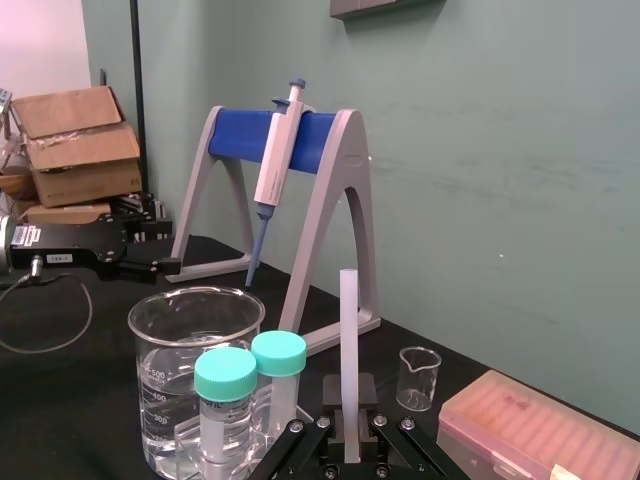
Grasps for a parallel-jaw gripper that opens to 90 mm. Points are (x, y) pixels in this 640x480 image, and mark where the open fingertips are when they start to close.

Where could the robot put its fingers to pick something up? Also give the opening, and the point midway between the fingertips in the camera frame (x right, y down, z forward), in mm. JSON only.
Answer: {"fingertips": [[385, 376], [447, 390]], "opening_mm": 60, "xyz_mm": [90, 134, 384]}

